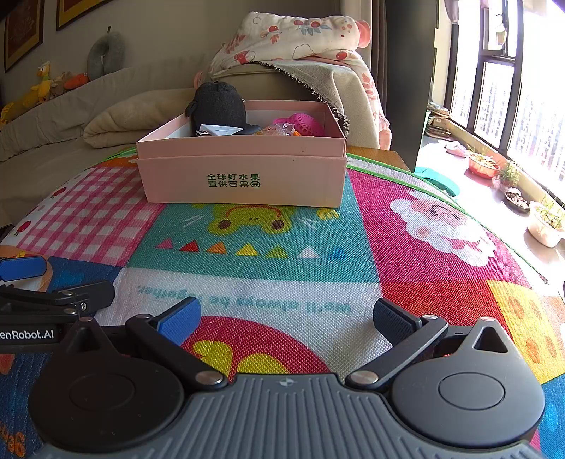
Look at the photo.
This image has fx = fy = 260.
camera depth of the spot at pixel (247, 172):
22.4 cm
the spot at pixel (181, 275) depth value:
17.4 cm
the spot at pixel (468, 129) camera range:
234.9 cm
the spot at pixel (212, 131) depth (from camera):
27.2 cm
depth to the spot at pixel (137, 220):
22.7 cm
the spot at pixel (78, 131) distance from lens:
99.4 cm
sensor-to-spot at pixel (75, 286) distance:
11.7 cm
point-to-point distance the spot at pixel (468, 129)–the spot at pixel (212, 131):
324.8 cm
